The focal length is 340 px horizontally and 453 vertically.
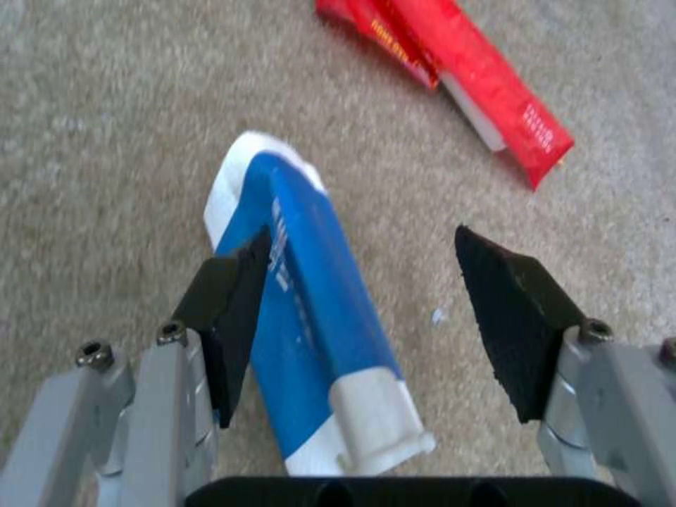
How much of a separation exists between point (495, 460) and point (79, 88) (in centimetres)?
28.4

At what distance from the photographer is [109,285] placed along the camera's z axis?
6.33 inches

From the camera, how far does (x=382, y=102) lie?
0.25 metres

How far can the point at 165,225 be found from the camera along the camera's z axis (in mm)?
176

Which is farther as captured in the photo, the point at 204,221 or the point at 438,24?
the point at 438,24

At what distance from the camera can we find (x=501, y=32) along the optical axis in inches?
12.64

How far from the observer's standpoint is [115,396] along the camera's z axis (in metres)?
0.08

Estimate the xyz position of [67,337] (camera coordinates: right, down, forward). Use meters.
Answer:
(-0.120, 0.028, 0.150)

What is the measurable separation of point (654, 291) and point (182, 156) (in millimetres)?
390

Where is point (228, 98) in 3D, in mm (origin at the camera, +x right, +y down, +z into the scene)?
(-67, -70, 206)

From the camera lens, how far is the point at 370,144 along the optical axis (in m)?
0.23

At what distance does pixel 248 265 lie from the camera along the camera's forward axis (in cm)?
10.5

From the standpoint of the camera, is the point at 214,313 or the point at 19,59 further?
the point at 19,59

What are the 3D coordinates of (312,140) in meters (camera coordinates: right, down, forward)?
(-0.017, -0.054, 0.220)

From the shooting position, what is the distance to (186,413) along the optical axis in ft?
0.22

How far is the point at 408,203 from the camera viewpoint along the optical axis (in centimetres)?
23.4

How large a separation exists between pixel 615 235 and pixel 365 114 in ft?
0.80

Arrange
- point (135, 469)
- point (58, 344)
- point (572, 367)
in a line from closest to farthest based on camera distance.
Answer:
point (135, 469)
point (572, 367)
point (58, 344)

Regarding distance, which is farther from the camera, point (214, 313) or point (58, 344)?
point (58, 344)

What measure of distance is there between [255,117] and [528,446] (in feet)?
0.77

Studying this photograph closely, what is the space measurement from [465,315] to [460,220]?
0.05 meters

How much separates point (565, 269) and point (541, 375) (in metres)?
0.22

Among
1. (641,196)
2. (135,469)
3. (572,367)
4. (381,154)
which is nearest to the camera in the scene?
(135,469)
